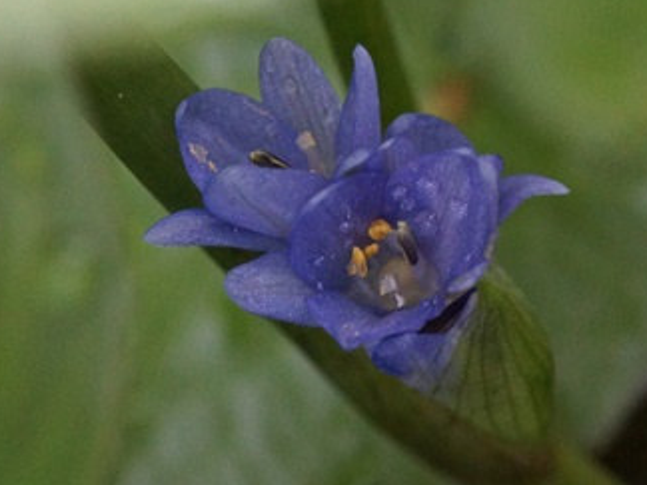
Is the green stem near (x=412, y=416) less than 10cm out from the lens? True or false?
false
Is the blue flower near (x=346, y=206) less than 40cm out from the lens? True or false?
true
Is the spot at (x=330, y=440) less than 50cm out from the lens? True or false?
true
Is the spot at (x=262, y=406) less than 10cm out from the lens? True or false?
false
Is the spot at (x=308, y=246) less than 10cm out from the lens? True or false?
false
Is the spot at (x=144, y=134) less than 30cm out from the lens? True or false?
true
